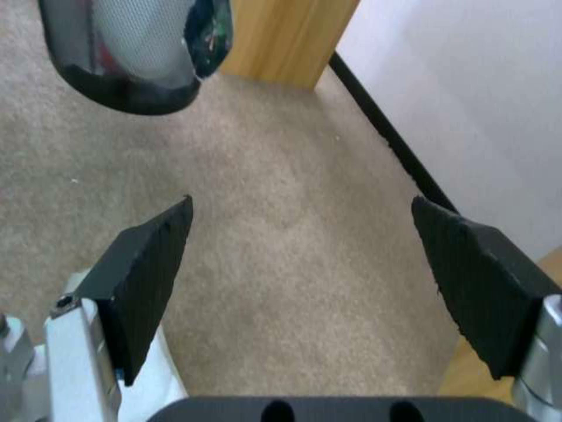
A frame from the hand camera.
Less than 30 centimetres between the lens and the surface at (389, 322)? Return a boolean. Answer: False
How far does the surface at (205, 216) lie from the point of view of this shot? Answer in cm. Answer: About 42.7 centimetres.
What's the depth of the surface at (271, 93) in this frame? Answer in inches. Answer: About 29.5 inches.
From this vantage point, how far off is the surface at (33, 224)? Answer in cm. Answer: About 30.8 centimetres.
